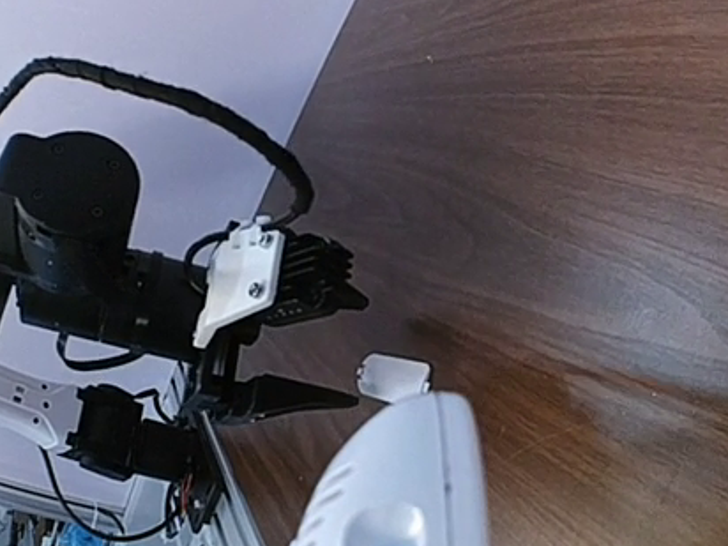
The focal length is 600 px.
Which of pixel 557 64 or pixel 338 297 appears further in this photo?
pixel 557 64

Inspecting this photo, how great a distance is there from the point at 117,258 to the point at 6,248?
2.26 inches

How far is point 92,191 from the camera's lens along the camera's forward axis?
23.8cm

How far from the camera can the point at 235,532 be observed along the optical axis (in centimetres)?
48.5

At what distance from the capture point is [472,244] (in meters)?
0.351

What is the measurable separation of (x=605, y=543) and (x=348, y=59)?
58.1 cm

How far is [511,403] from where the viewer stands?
0.279 m

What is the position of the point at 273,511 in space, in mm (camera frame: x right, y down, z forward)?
(-72, 187, 442)

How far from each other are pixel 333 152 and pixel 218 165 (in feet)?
0.770

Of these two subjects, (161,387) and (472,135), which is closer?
(472,135)

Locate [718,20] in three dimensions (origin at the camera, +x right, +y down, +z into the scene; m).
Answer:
(0.171, -0.125, 0.240)

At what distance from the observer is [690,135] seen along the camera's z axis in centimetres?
23.9

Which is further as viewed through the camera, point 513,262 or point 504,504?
point 513,262

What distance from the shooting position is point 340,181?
0.548 metres

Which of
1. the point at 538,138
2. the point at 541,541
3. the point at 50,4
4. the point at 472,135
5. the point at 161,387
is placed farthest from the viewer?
the point at 161,387

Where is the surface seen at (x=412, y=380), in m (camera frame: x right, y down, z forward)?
(0.029, 0.063, 0.348)

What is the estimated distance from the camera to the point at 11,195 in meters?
0.220

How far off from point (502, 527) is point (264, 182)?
616 mm

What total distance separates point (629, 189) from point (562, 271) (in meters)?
0.052

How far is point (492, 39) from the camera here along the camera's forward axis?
0.411 meters

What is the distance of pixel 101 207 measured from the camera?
23.7 centimetres

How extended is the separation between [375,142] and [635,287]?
31.6 centimetres

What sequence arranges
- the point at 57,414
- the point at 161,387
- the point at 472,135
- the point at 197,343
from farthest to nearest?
the point at 161,387 > the point at 57,414 > the point at 472,135 > the point at 197,343
